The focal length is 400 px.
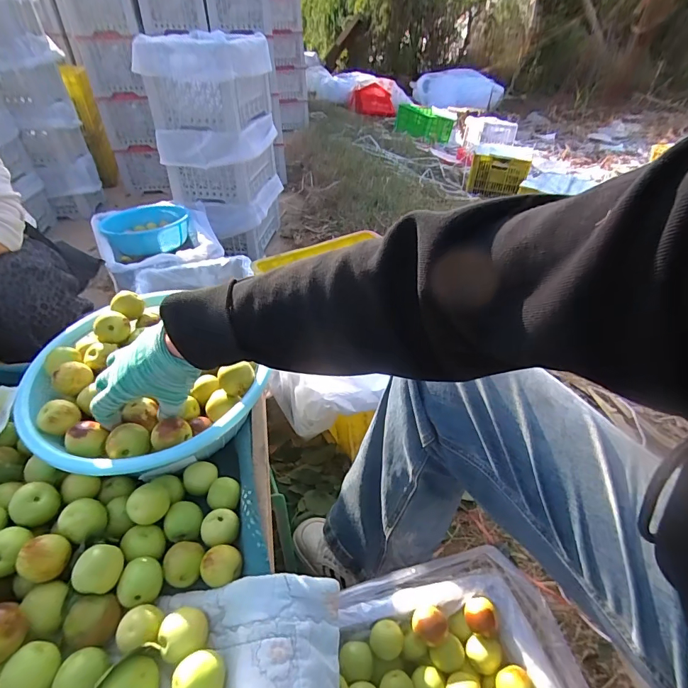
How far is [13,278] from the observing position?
568 millimetres

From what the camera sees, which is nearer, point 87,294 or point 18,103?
point 87,294

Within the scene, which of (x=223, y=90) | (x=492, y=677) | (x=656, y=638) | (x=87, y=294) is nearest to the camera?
(x=656, y=638)

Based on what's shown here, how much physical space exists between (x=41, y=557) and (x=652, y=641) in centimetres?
50.4

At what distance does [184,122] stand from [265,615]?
4.479 ft

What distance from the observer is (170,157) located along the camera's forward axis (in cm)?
131.5

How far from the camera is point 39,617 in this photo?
316 millimetres

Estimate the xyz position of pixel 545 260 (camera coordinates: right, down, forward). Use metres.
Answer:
(0.112, -0.046, 0.224)

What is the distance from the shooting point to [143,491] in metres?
0.377

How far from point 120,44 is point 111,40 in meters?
0.052

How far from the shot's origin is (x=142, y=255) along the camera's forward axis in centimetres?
123.3

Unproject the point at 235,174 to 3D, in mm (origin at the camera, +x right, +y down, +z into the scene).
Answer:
(-365, -573, 1361)

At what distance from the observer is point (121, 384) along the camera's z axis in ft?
1.234

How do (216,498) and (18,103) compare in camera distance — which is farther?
(18,103)

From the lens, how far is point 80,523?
13.86 inches

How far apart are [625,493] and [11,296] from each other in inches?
30.61

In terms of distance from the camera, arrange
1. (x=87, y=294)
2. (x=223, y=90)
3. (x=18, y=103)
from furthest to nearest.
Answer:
(x=18, y=103) → (x=87, y=294) → (x=223, y=90)

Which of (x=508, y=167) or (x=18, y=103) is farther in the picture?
(x=508, y=167)

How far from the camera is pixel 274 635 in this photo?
31.0 centimetres

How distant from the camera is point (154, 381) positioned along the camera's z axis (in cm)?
37.5

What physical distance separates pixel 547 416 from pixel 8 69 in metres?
2.134

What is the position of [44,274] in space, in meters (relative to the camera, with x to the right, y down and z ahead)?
(-0.446, -0.104, 0.601)

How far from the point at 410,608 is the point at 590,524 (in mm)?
220
